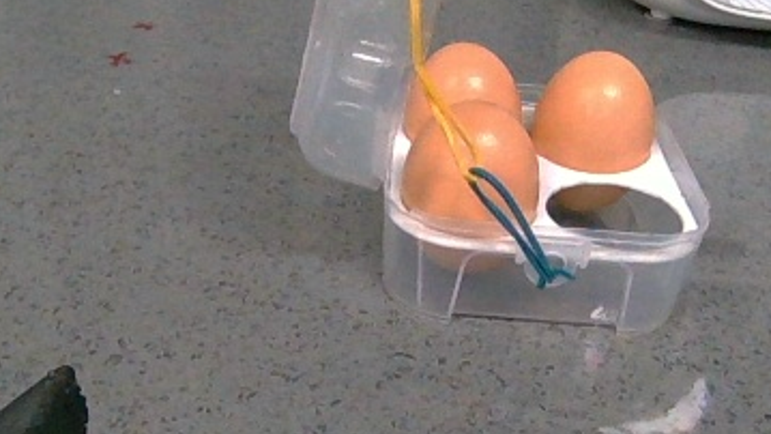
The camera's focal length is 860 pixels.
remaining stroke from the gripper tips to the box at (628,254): 13 cm
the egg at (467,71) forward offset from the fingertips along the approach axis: 20 cm
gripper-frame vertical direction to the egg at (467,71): down
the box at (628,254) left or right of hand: right
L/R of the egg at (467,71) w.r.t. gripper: right
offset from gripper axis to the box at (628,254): 7 cm right; 6 cm down
